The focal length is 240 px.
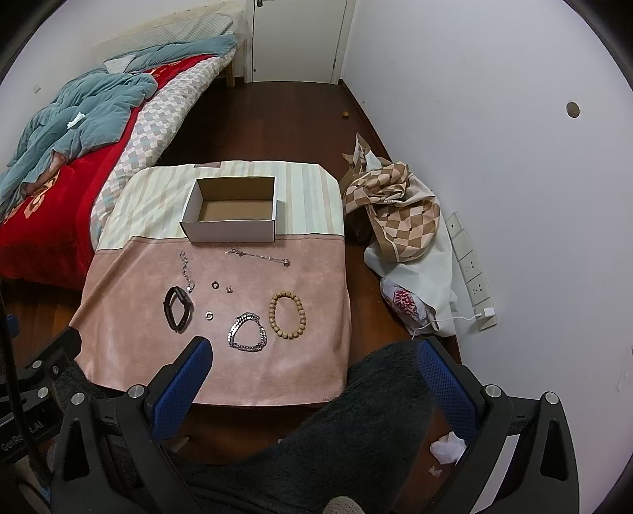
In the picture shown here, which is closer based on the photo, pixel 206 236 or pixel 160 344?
pixel 160 344

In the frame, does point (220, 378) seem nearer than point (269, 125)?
Yes

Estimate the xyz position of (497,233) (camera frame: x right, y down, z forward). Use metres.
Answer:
(0.573, -0.110, 0.604)

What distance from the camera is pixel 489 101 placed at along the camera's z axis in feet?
1.63

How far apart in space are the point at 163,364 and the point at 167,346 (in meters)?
0.04

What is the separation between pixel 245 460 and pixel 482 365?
782 mm

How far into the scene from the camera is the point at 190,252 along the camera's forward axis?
1.461 feet

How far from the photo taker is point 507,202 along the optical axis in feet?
1.78

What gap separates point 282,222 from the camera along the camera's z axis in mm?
505

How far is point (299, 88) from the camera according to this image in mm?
1810

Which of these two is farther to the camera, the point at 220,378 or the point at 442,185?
the point at 442,185

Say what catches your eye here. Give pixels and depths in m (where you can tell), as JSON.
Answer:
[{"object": "small cloth-covered table", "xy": [308, 368], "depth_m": 0.376}, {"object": "black band", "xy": [177, 308]}, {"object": "dark fuzzy sleeve", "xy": [356, 415], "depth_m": 0.291}, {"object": "wooden bead bracelet", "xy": [287, 315]}, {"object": "silver chain bracelet", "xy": [247, 333]}]

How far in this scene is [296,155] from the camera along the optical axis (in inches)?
50.97

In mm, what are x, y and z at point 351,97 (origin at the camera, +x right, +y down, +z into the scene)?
(320, -1495, 1727)

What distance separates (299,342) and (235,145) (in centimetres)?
132.5

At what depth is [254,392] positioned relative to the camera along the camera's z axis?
34.6 centimetres

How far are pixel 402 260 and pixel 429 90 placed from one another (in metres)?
0.80

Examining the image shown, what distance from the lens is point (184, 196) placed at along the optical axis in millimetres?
493
